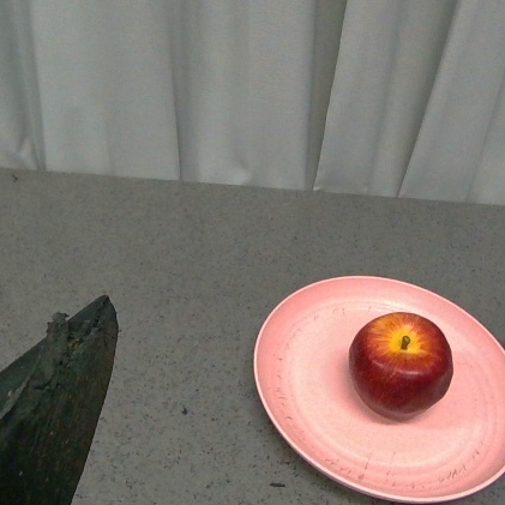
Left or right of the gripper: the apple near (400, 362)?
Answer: right
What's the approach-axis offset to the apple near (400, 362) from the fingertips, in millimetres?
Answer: 180
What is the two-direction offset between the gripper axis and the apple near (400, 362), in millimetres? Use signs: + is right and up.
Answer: (90, -203)
